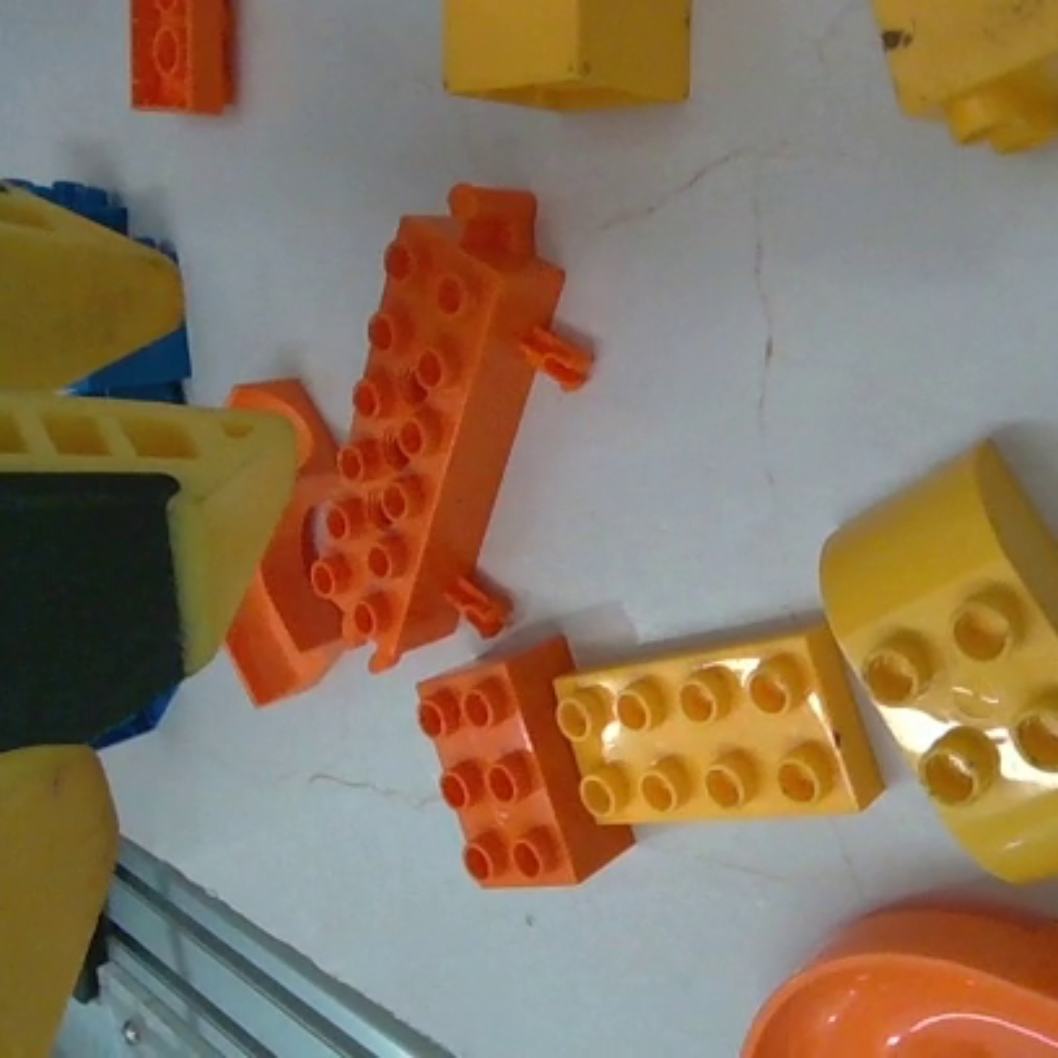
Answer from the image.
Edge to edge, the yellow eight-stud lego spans 0.033 metres.
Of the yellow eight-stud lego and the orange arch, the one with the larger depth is the yellow eight-stud lego.
